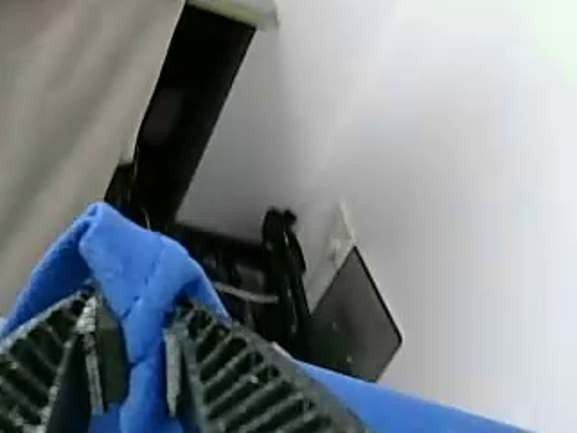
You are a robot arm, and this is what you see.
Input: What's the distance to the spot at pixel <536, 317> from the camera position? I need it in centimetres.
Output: ~98.4 centimetres.
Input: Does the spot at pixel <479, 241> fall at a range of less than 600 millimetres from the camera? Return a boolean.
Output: False
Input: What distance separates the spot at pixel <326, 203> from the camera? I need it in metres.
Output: ~1.561 metres.
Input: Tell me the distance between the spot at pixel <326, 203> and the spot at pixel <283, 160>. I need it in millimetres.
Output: ~128 millimetres.
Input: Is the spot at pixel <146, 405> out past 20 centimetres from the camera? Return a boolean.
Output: False
